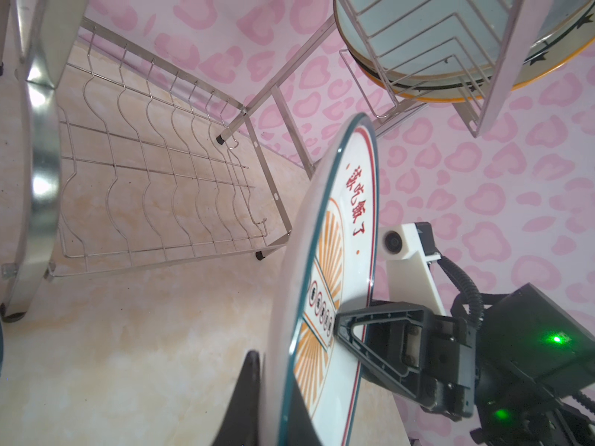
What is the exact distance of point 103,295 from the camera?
8.46 inches

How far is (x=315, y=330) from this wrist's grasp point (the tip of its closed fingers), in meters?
0.069

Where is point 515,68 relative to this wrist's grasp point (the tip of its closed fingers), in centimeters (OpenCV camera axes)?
(13.1, -12.9, 6.0)

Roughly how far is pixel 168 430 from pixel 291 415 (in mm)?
237

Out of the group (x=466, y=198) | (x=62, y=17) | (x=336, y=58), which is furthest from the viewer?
(x=466, y=198)

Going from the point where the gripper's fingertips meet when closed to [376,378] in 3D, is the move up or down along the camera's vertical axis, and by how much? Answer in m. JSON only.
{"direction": "down", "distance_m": 0.070}

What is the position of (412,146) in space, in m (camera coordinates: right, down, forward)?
(0.313, -0.199, 0.744)

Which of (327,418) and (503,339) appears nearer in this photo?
(327,418)

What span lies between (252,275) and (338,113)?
0.486 meters

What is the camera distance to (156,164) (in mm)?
329

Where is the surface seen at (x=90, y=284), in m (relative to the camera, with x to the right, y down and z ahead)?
(-0.194, 0.054, 0.210)

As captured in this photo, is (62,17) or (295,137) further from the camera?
(295,137)

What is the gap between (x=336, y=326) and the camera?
0.191 meters

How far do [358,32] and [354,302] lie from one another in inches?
8.10

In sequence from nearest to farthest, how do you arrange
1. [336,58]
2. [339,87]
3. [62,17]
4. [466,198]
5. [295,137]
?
[62,17] → [295,137] → [336,58] → [339,87] → [466,198]

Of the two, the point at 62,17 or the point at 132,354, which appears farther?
the point at 132,354

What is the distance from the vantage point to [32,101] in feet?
0.327

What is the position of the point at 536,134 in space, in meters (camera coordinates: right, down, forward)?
(0.511, -0.180, 0.617)

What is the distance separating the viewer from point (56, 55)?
0.320 feet

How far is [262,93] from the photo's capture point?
0.425 metres

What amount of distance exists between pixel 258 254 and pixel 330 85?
0.413 meters

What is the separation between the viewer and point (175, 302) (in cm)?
27.1

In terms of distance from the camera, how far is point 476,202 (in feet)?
2.159

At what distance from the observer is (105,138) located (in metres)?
0.279

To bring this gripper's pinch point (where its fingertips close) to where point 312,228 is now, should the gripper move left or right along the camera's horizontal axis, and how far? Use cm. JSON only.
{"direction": "right", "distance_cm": 1.7}

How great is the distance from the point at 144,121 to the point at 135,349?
291 millimetres

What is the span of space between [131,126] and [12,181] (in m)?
0.160
